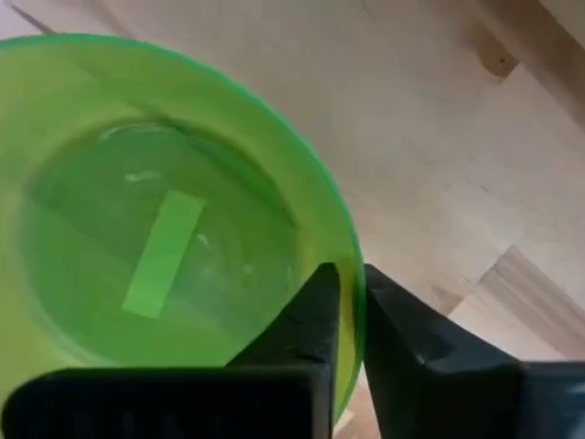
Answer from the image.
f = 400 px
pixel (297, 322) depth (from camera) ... 7.2 centimeters
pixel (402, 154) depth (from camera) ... 12.7 centimeters
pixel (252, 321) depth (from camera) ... 13.9 centimeters
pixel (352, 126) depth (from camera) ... 12.5 centimeters
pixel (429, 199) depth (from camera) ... 13.1 centimeters
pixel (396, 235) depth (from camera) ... 13.4 centimeters
